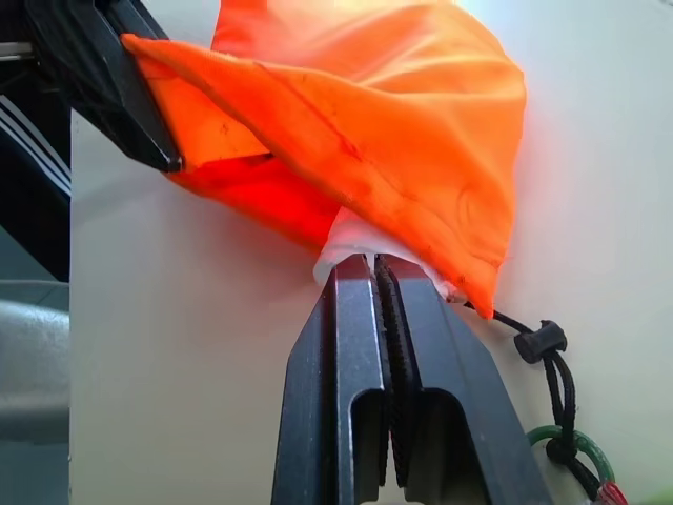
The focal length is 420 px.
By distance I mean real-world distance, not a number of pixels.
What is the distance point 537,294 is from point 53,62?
0.556ft

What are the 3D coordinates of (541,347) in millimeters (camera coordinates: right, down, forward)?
(63, 29, 125)

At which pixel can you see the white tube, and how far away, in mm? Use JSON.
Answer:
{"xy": [348, 239], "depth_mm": 103}

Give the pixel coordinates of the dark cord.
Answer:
(551, 368)

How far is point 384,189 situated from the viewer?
4.20 inches

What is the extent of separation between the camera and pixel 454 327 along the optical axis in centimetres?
6.8

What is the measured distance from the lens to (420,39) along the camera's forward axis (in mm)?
175

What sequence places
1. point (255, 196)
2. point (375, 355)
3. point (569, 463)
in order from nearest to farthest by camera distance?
1. point (375, 355)
2. point (569, 463)
3. point (255, 196)

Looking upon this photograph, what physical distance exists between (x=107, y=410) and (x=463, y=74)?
17.3 centimetres

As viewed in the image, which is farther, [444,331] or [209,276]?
[209,276]

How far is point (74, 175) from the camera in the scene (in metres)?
0.19

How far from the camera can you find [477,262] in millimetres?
118

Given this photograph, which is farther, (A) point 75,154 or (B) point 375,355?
(A) point 75,154

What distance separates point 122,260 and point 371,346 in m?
0.13

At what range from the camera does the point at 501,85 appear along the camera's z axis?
17.4 cm

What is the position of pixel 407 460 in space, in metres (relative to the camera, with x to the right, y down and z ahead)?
(0.012, 0.033, 0.065)

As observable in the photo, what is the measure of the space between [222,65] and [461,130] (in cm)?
7.3

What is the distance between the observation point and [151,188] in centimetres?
18.3

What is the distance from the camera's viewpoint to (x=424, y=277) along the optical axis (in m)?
0.08
